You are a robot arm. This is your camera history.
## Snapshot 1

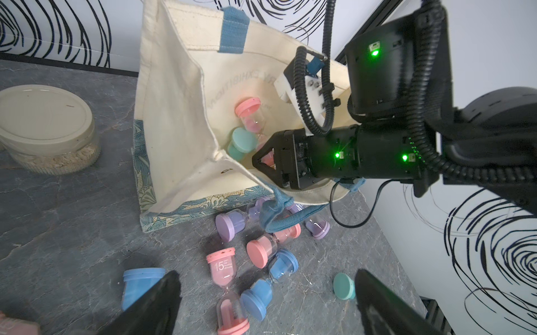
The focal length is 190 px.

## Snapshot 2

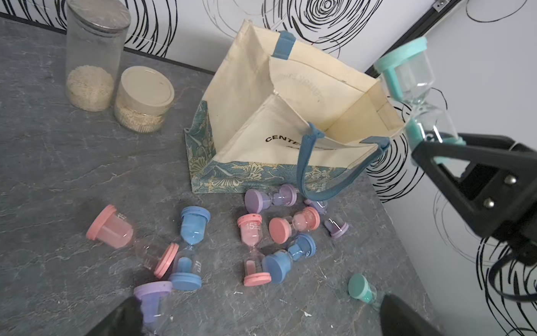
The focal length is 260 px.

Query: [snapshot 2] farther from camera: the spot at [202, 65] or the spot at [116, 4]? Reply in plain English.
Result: The farther one is the spot at [202, 65].
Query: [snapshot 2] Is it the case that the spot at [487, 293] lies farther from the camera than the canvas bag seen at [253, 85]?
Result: yes
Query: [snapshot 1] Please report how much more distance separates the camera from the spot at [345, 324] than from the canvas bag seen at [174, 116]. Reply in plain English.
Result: Approximately 19.8 centimetres.
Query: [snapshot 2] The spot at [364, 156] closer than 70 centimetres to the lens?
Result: yes
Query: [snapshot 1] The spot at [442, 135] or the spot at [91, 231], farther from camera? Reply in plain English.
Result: The farther one is the spot at [91, 231].
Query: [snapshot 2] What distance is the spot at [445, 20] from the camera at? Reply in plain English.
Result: The camera is 70.0 centimetres from the spot at [445, 20].
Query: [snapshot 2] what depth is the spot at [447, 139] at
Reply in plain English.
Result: The camera is 22.2 centimetres from the spot at [447, 139].
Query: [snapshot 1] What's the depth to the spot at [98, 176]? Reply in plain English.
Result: Its depth is about 26.7 centimetres.
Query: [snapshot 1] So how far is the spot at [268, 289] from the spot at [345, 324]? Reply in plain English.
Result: Approximately 20.1 centimetres.
